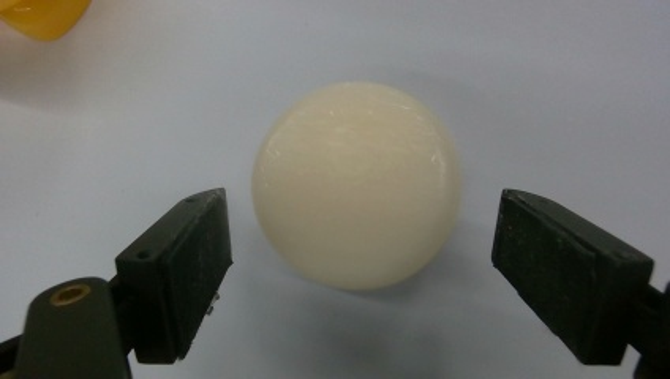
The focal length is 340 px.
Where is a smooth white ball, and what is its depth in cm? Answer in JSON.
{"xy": [356, 179], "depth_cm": 10.0}
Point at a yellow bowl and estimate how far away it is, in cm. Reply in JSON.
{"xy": [43, 19], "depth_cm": 14.7}
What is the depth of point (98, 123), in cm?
15.3
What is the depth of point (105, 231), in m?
0.15
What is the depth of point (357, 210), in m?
0.10
